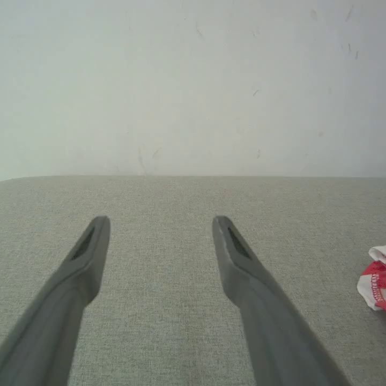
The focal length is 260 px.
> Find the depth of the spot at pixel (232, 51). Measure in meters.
0.498
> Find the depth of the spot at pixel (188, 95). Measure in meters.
0.535
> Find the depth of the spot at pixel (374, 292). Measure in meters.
0.224
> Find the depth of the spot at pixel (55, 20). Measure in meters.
0.452
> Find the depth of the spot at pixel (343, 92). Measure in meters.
0.549
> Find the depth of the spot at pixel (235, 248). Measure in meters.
0.087
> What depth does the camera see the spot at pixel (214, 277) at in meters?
0.248
